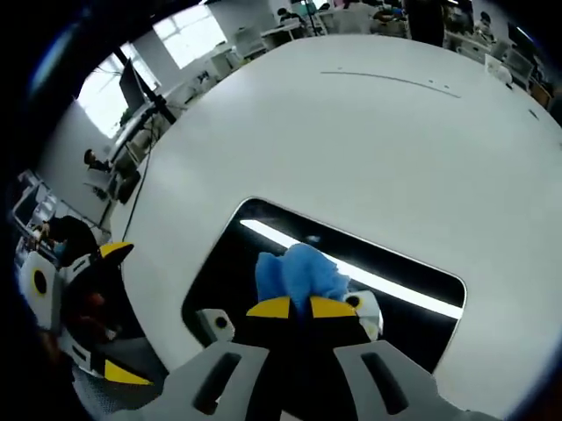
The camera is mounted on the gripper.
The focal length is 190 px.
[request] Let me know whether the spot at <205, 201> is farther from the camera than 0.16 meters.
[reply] Yes
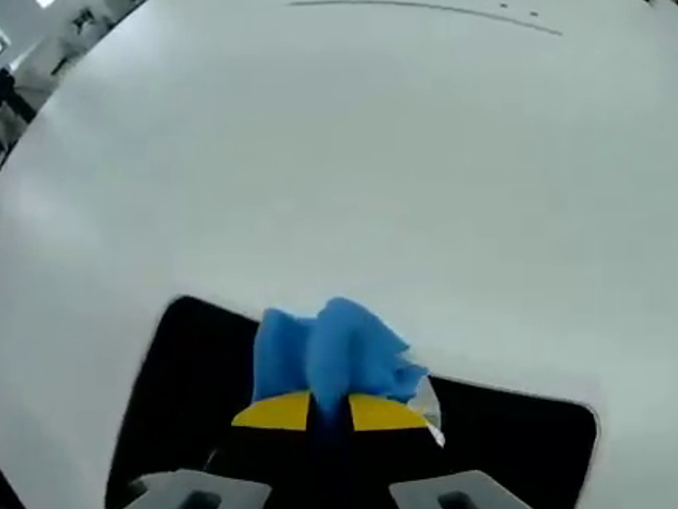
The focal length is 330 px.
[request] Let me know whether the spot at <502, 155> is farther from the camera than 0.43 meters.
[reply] No
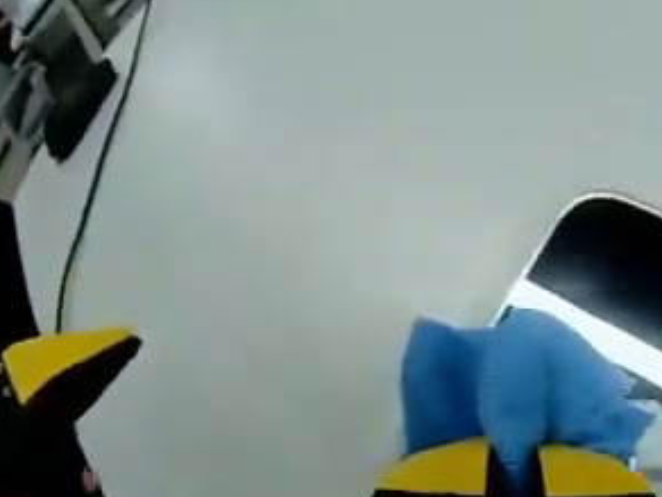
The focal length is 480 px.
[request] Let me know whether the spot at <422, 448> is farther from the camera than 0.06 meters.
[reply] Yes
